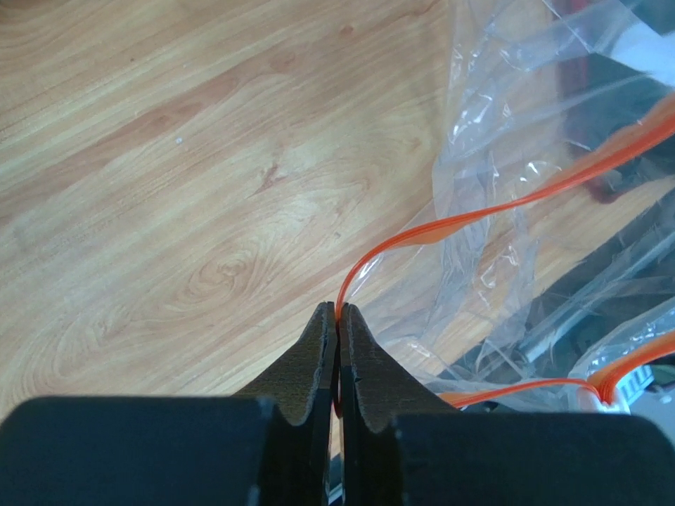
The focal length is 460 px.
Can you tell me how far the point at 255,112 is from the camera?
0.291 m

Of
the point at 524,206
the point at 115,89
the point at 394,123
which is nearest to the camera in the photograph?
the point at 115,89

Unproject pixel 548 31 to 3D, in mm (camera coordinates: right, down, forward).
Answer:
(165, -173, 354)

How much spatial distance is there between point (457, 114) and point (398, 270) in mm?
126

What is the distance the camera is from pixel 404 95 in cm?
32.5

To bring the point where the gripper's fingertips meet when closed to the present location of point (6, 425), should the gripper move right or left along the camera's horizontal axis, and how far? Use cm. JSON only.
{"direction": "left", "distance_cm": 2.4}

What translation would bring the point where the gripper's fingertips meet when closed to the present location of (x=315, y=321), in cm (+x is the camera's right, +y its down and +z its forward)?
(-0.6, -0.2, -2.4)

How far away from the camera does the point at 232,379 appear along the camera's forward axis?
1.017ft

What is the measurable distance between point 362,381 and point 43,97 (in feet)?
0.853

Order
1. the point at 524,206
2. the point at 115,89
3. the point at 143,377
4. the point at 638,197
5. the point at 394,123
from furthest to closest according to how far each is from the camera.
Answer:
1. the point at 638,197
2. the point at 524,206
3. the point at 394,123
4. the point at 143,377
5. the point at 115,89

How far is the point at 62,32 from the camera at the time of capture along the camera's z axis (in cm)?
25.0

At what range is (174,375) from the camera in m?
0.296

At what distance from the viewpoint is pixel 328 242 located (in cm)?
32.0

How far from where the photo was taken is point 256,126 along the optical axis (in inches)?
11.52

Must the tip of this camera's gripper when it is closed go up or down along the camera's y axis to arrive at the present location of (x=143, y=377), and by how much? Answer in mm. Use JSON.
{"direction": "down", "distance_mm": 59}

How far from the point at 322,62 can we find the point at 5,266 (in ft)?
0.743

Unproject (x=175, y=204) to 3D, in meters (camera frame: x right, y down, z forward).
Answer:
(-0.100, -0.030, 0.282)

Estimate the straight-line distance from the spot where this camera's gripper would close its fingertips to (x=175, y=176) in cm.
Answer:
17.8

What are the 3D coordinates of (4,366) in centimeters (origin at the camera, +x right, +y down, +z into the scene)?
(-19.3, 6.6, 26.2)

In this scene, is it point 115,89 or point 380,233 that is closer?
point 115,89

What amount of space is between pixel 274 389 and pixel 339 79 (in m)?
0.268

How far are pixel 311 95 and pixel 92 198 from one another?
0.150 meters

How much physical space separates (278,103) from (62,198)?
0.461 feet

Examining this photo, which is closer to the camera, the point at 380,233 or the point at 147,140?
the point at 147,140

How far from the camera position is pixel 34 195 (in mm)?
256

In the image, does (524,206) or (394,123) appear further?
(524,206)

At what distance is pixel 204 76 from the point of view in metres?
0.278
